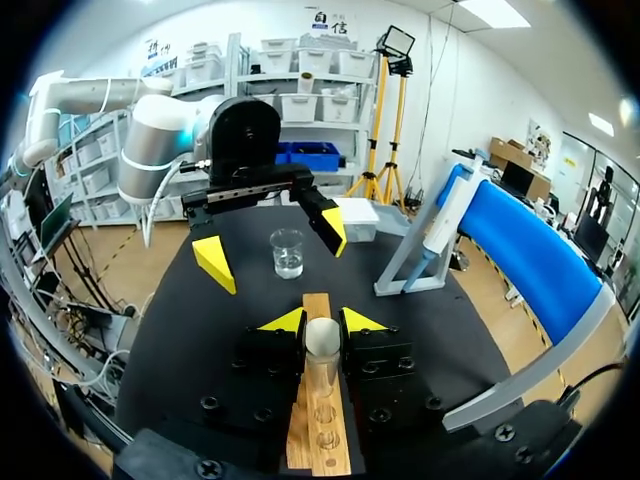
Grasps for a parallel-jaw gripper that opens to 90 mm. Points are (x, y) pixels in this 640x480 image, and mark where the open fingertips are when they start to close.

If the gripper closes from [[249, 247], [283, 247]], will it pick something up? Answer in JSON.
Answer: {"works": false, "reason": "slips"}

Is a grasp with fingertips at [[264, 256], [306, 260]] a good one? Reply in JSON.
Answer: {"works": true}

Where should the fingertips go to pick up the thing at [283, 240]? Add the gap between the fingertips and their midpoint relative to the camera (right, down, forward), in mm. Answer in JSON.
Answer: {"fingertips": [[266, 252], [309, 249]], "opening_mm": 85, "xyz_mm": [-73, 33, 416]}

